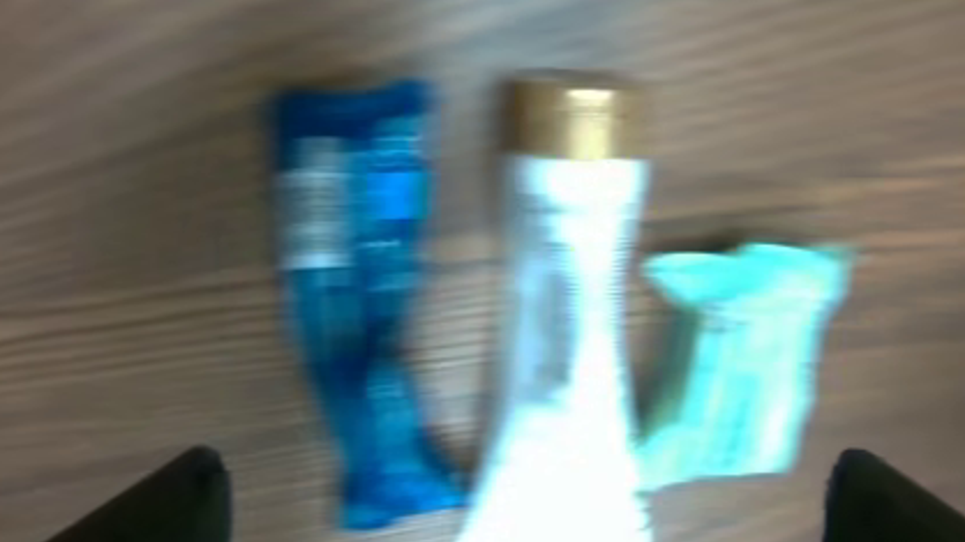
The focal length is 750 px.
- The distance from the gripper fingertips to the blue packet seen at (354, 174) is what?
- 0.191 meters
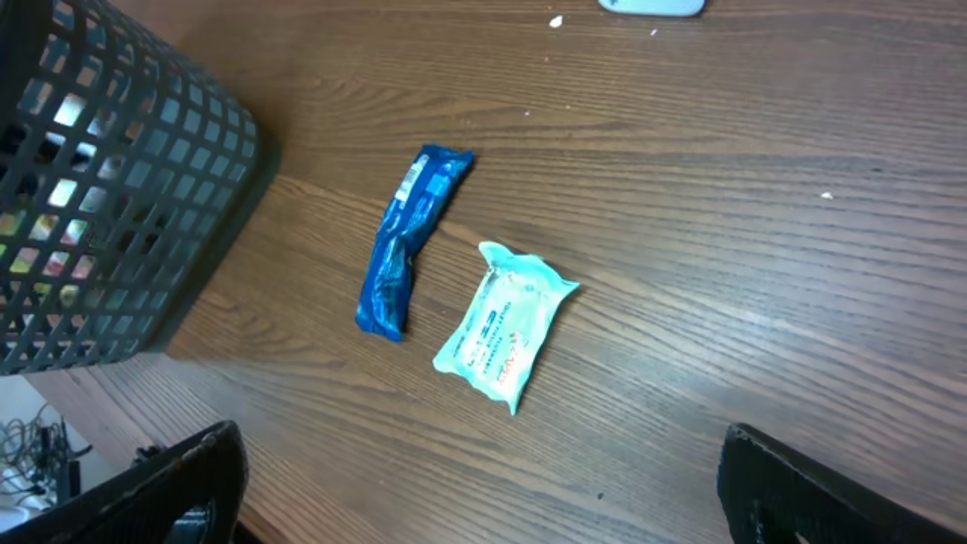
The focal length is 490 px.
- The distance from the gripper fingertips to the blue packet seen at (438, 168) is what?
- 0.375 meters
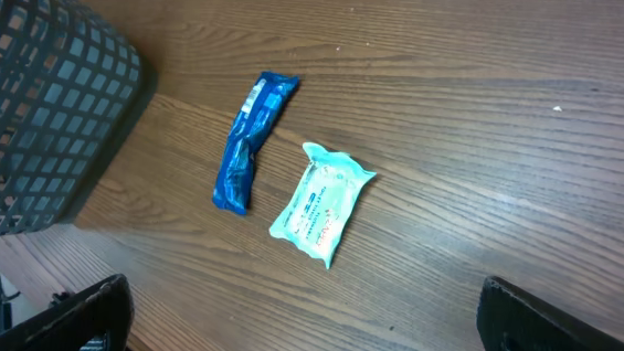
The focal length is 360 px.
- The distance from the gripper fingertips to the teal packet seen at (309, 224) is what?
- 0.299 meters
